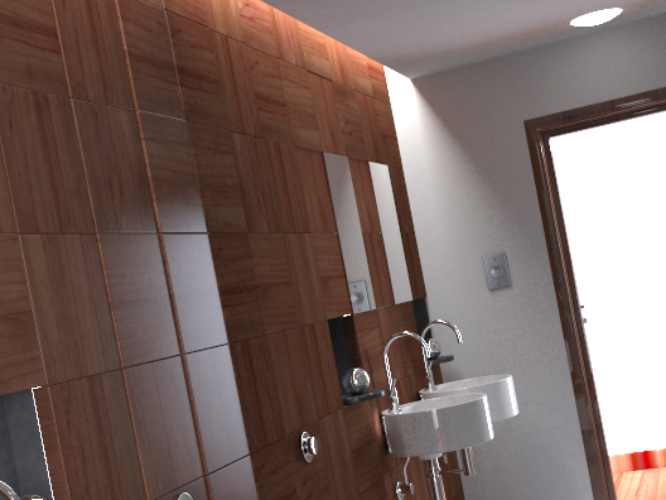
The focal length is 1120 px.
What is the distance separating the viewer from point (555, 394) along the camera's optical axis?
2861 mm

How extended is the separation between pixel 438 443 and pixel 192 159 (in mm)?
1035

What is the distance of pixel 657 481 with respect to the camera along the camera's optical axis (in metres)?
2.79

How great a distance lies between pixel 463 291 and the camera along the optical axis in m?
2.93

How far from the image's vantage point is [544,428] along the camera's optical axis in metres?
2.87

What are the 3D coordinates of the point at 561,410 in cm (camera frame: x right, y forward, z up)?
(58, 286, -41)

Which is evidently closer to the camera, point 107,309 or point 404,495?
point 107,309

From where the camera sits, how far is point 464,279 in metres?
2.93

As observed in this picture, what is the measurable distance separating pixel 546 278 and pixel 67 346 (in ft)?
4.02

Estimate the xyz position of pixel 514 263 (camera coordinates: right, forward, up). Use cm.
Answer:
(46, 289, -4)

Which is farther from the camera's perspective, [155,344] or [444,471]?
[444,471]

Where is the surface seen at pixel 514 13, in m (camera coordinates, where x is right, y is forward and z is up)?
(0.45, 2.88, 0.59)

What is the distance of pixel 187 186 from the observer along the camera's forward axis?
3.07 metres

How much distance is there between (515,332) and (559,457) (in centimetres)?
34

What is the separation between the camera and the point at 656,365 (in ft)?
9.14

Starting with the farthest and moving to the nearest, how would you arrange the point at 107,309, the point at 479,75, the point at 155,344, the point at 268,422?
the point at 268,422, the point at 479,75, the point at 155,344, the point at 107,309

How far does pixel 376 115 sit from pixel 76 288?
98 cm

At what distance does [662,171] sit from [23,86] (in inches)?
59.7

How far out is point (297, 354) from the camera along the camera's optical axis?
3.07 metres

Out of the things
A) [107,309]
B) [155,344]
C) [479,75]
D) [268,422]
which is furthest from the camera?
[268,422]

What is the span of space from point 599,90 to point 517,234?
1.31 feet

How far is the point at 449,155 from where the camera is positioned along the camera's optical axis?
2.94 m

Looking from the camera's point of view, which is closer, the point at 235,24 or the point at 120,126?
the point at 120,126
